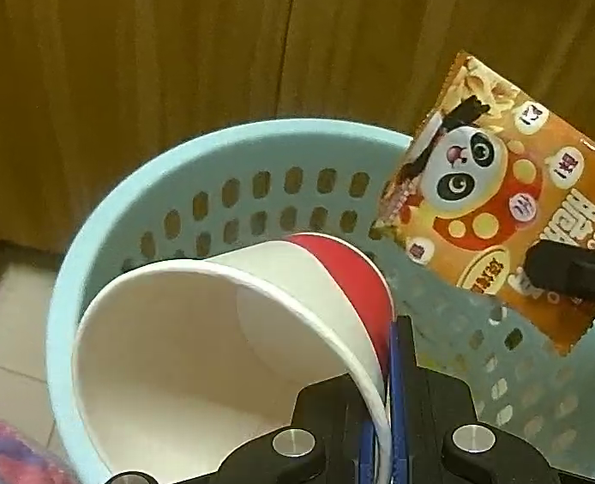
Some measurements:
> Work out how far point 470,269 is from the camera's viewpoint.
I'd say 20.3 centimeters.
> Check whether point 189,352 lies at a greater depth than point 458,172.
nope
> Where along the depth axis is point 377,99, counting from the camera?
Roughly 58.4 centimeters.
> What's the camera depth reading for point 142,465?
Looks like 11.6 centimeters.
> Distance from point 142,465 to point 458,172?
Around 15.8 centimeters.
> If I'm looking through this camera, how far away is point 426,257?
About 21.3 centimeters.
